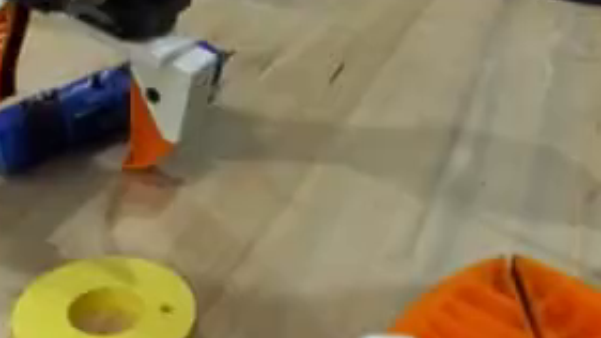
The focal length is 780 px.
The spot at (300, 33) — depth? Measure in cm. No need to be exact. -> about 78 centimetres
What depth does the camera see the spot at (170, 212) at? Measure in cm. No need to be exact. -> about 49 centimetres
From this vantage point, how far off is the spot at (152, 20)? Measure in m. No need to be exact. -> about 0.47 metres
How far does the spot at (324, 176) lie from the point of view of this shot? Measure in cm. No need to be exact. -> about 55 centimetres
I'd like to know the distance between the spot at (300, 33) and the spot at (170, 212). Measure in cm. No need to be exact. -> about 33 centimetres
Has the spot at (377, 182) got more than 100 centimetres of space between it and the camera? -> nope
